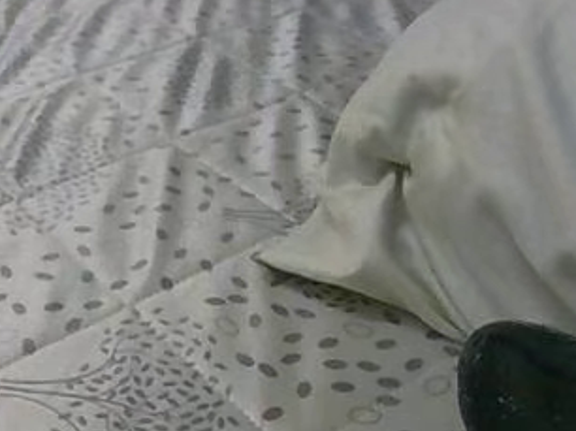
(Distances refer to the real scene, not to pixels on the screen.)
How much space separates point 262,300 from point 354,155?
7.3 centimetres

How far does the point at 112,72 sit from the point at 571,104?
30.8cm

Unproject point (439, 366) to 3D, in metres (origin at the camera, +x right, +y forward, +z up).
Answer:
(0.060, 0.311, -0.061)

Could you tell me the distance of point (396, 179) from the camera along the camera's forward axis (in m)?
0.33

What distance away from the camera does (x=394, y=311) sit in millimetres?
334

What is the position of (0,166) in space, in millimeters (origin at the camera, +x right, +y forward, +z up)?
(-155, 399, 27)

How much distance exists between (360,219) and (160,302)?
9.1 cm

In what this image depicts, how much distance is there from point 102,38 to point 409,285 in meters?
0.32

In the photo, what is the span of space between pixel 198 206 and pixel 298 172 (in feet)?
0.20

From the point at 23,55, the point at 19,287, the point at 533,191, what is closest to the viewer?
the point at 533,191

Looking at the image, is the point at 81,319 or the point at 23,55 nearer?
the point at 81,319

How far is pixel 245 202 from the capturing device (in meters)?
0.39

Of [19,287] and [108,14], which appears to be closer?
[19,287]

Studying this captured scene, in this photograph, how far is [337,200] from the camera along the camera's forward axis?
0.34m

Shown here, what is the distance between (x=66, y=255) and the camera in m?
0.34

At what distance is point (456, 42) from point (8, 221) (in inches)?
8.53

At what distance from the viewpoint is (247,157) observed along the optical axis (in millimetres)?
423

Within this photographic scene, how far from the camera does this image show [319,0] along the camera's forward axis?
0.61 meters

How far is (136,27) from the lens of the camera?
1.810 ft

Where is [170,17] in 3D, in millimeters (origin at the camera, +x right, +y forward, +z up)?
(-88, 570, 144)

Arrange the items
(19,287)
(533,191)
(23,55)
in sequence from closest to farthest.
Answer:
(533,191), (19,287), (23,55)

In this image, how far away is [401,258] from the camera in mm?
320

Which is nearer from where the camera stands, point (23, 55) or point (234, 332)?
point (234, 332)
